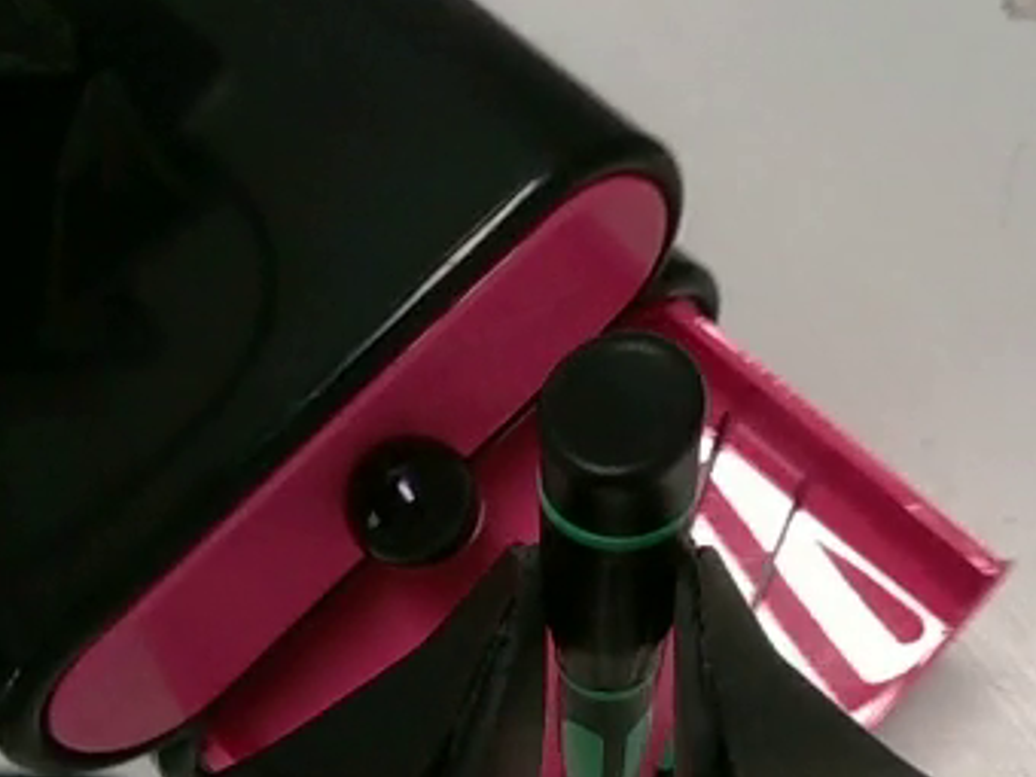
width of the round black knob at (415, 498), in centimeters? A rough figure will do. About 3 cm.
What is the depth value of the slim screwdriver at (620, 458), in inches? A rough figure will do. 4 in from the camera.
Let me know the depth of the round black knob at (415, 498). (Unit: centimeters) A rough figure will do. Depth: 26 cm.
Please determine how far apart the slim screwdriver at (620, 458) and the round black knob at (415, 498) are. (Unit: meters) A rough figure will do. I'd say 0.16 m.
